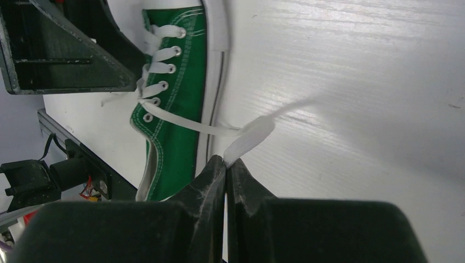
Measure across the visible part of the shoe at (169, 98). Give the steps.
Actual size ≈ 7.9 cm
Edge pixels: (139, 95), (216, 104)
Size in pixels = sqrt((216 - 139)^2 + (104 - 95)^2) = 78 px
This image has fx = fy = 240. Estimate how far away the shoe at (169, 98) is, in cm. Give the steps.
Depth = focal length * actual size / size in pixels = 240 * 7.9 / 78 = 24.3 cm
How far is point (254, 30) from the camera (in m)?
0.209
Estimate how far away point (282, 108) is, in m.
0.213
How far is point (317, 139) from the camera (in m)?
0.200
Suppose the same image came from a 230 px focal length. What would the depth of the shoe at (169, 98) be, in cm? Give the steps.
Depth = focal length * actual size / size in pixels = 230 * 7.9 / 78 = 23.3 cm
